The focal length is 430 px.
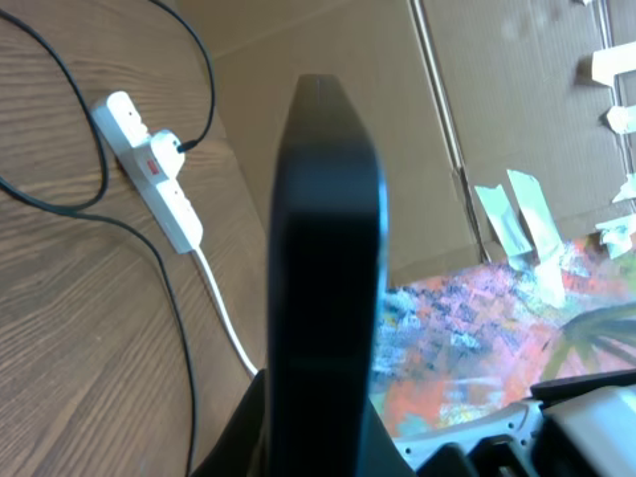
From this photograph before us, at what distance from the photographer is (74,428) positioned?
0.309 metres

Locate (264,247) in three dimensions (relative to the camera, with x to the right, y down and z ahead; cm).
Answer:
(-11.8, 1.9, 93.4)

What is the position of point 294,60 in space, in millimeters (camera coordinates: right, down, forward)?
(-48, -364, 877)

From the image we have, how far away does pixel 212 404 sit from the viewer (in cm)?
51.7

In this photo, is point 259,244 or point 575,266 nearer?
point 259,244

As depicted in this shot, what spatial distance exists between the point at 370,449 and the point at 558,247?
1.029 metres

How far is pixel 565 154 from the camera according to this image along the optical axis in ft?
2.957

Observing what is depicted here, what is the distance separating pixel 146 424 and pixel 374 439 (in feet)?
1.278

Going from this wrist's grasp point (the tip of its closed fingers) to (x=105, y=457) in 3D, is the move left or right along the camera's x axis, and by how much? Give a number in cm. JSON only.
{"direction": "left", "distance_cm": 16.2}

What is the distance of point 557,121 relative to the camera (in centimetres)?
88.4

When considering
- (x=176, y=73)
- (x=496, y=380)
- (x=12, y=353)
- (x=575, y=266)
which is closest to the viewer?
(x=12, y=353)

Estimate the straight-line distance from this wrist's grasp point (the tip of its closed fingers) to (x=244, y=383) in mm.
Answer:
568

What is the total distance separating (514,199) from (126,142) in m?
0.783

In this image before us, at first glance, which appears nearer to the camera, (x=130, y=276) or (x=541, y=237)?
(x=130, y=276)

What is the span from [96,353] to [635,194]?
40.40 inches

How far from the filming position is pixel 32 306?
0.305 m

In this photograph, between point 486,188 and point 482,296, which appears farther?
point 482,296

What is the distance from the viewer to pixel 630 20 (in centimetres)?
82.6

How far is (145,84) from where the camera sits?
60.1cm

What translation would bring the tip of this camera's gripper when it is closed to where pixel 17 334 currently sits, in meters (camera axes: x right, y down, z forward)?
(-0.203, 0.033, 0.191)

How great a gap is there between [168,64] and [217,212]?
0.861 ft

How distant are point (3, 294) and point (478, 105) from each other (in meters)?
0.864

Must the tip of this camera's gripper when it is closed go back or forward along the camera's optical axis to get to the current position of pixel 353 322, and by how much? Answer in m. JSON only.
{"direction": "back", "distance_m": 0.046}

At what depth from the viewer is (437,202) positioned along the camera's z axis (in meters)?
0.944

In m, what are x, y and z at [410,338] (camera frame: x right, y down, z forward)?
(0.218, 0.239, 1.045)

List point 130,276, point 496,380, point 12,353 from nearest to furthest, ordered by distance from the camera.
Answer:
point 12,353 → point 130,276 → point 496,380

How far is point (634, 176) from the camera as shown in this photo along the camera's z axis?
0.907m
